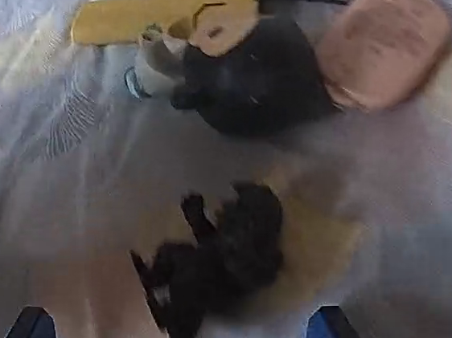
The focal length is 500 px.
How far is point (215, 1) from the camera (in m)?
0.18
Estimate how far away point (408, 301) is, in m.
0.12
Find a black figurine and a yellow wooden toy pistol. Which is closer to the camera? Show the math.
Black figurine: pixel (219, 262), depth ≈ 12.9 cm
Yellow wooden toy pistol: pixel (162, 17), depth ≈ 18.6 cm
Depths: 12.9 < 18.6
Answer: black figurine
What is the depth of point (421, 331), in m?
0.11
